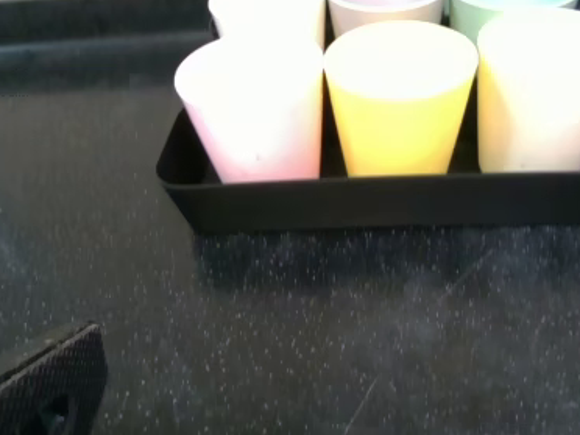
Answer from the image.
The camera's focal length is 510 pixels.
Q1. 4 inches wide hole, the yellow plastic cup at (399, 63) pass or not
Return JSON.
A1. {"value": true}

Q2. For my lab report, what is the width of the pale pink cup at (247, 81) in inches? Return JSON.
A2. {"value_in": 2.7}

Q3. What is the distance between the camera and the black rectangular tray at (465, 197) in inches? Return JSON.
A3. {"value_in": 10.3}

